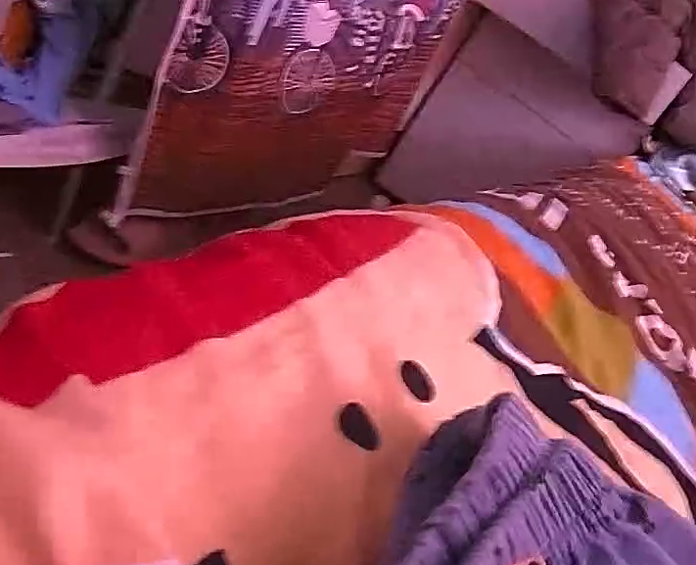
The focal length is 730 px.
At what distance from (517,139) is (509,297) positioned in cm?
115.0

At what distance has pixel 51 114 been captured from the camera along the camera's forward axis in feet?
2.694

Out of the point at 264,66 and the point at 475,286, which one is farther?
the point at 264,66

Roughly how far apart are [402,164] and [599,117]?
43.7 centimetres

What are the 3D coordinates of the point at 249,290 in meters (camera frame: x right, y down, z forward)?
(-0.029, 0.002, 0.217)

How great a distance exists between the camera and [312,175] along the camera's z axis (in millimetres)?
1112

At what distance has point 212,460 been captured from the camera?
15.3 centimetres

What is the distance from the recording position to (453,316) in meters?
0.279

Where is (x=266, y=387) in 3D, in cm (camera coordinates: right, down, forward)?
(-2.1, 2.6, 18.2)

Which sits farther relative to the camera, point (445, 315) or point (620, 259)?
point (620, 259)

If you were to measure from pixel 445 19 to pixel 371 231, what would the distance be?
864 mm

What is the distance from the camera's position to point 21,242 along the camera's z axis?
2.942 ft

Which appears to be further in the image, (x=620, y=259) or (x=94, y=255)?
(x=94, y=255)

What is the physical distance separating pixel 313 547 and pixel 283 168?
0.915 meters

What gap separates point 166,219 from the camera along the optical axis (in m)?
0.963

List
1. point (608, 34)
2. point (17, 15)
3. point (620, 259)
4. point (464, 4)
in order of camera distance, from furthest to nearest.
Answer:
point (464, 4) → point (608, 34) → point (17, 15) → point (620, 259)

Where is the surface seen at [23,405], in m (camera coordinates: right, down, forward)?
(-0.064, 0.021, 0.132)

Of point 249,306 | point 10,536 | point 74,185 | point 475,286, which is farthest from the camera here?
point 74,185

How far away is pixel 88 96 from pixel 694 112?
1021 mm

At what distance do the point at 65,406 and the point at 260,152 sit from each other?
852 mm

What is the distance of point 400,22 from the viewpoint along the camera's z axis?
3.222 ft

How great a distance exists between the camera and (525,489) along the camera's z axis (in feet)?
0.489

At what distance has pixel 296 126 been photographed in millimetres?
971
